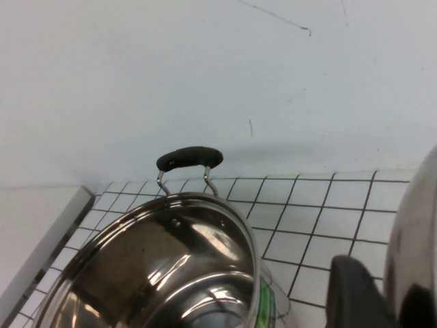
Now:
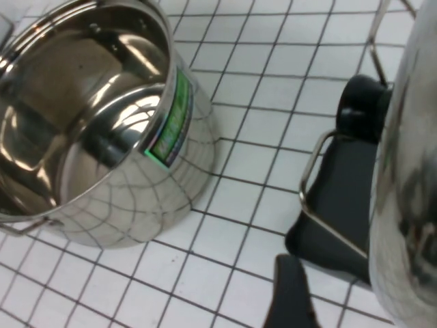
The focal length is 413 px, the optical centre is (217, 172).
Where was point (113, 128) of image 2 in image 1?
[183, 317]
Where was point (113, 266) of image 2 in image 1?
out of view
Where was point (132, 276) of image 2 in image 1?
out of view
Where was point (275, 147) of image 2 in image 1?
out of view
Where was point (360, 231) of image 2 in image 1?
out of view
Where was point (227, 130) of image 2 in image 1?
out of view
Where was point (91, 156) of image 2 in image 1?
out of view
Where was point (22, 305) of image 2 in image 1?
out of view
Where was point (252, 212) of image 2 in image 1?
out of view
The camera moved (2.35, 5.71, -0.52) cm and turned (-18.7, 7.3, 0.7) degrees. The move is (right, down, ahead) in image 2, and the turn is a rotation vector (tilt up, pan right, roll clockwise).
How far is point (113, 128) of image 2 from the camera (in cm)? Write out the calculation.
Match in image 1: (183, 317)
Lens distortion: small
Without the rotation = (183, 317) rotated by (18.7, -7.3, -0.7) degrees = (133, 178)
Shift in y = 178 − 128 = 50 px
Pixels from centre = 178 − 172 = 6 px
Depth = (focal length × move down − pixels from centre × move ahead) / shift = (413 × 5.71 − 6 × (-0.52)) / 50 = (2358.23 − (-3.12)) / 50 = 2361.35 / 50 = 47.2 cm
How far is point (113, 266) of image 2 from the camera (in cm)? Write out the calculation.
Match in image 1: out of view, so can't triangulate
Depth by eye ≈ 41.4 cm
